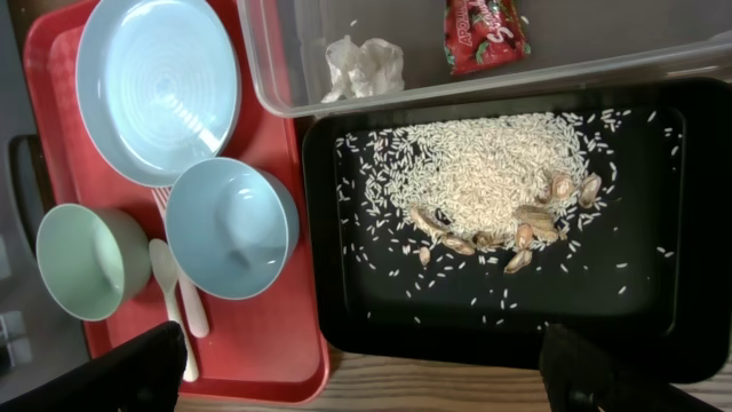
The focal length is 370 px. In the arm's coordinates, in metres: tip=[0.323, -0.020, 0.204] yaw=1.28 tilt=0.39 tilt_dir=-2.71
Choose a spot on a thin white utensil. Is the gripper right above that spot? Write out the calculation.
Thin white utensil: pixel (199, 326)
Spot straight below the gripper: (432, 214)
Offset right in the picture ≈ -0.231 m
Offset up in the picture ≈ -0.130 m
Picture right, in the arm's axes = (cos(yaw), sin(yaw)) = (cos(1.28), sin(1.28)) = (0.287, 0.958)
Picture up, in the arm's axes = (-sin(yaw), cos(yaw)) = (-0.958, 0.287)
Move = offset right * picture right + offset up * picture up = -0.231 * (0.287, 0.958) + (-0.130) * (-0.958, 0.287) = (0.058, -0.259) m
Target = tip + move = (0.323, -0.020) + (0.058, -0.259) = (0.381, -0.279) m
Distance to move = sqrt(0.058^2 + (-0.259)^2) = 0.265 m
Lined up (within 0.02 m)? 0.265 >= 0.02, so no
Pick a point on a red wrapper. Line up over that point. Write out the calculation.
Red wrapper: pixel (486, 44)
Spot straight below the gripper: (432, 214)
Offset right in the picture ≈ 0.035 m
Offset up in the picture ≈ 0.124 m
Picture right, in the arm's axes = (cos(yaw), sin(yaw)) = (cos(1.28), sin(1.28)) = (0.287, 0.958)
Picture up, in the arm's axes = (-sin(yaw), cos(yaw)) = (-0.958, 0.287)
Move = offset right * picture right + offset up * picture up = 0.035 * (0.287, 0.958) + 0.124 * (-0.958, 0.287) = (-0.109, 0.069) m
Target = tip + move = (0.323, -0.020) + (-0.109, 0.069) = (0.214, 0.049) m
Distance to move = sqrt((-0.109)^2 + 0.069^2) = 0.129 m
Lined up before the move (within 0.02 m)? 0.129 >= 0.02, so no
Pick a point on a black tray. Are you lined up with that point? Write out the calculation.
Black tray: pixel (661, 326)
Spot straight below the gripper: (432, 214)
Offset right in the picture ≈ 0.165 m
Offset up in the picture ≈ -0.073 m
Picture right, in the arm's axes = (cos(yaw), sin(yaw)) = (cos(1.28), sin(1.28)) = (0.287, 0.958)
Picture up, in the arm's axes = (-sin(yaw), cos(yaw)) = (-0.958, 0.287)
Move = offset right * picture right + offset up * picture up = 0.165 * (0.287, 0.958) + (-0.073) * (-0.958, 0.287) = (0.117, 0.137) m
Target = tip + move = (0.323, -0.020) + (0.117, 0.137) = (0.440, 0.117) m
Distance to move = sqrt(0.117^2 + 0.137^2) = 0.180 m
Lined up (within 0.02 m)? 0.180 >= 0.02, so no
